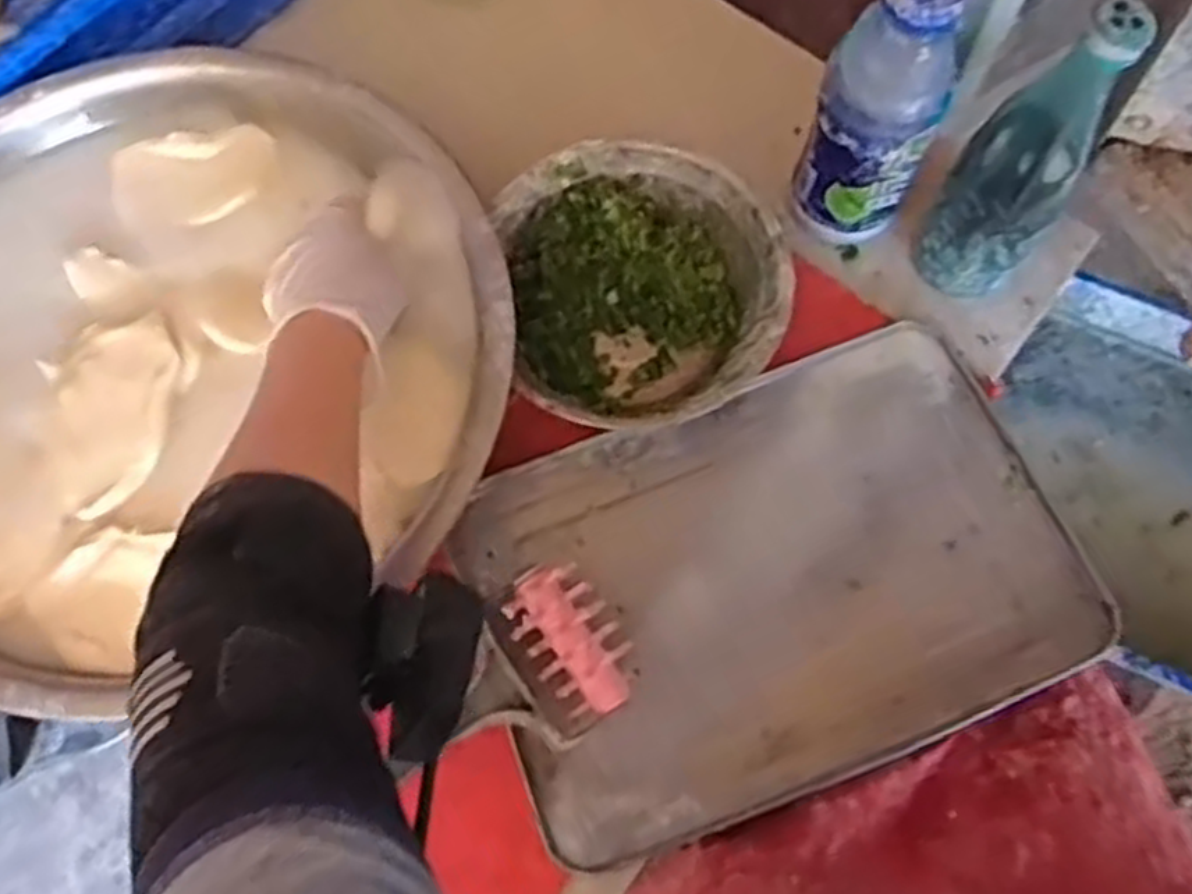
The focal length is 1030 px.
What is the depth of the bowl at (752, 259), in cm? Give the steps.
Endpoints: (499, 242), (787, 242)
Actual size ≈ 18.1 cm
Size in pixels = 787 − 499 = 288 px
Distance = focal length × actual size / size in pixels = 1030 × 18.1 / 288 = 64.7 cm
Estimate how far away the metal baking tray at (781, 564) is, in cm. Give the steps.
Endpoints: (468, 720), (1044, 496)
Actual size ≈ 36.5 cm
Size in pixels = √((1044 − 468)² + (720 − 496)²) = 618 px
Distance = focal length × actual size / size in pixels = 1030 × 36.5 / 618 = 60.8 cm
